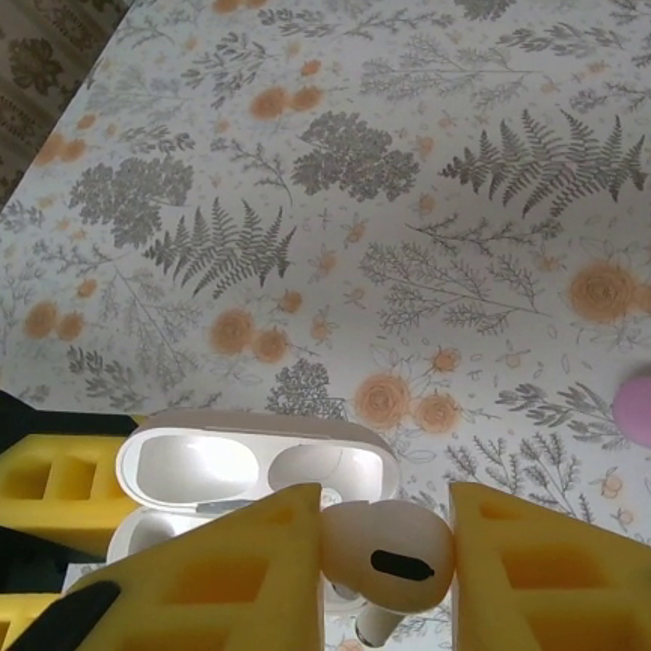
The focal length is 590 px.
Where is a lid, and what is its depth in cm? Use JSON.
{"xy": [187, 461], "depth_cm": 12.5}
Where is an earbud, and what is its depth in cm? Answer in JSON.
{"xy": [389, 549], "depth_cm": 8.2}
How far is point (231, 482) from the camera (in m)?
0.13
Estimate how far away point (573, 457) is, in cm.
37.4
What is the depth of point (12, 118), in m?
0.71
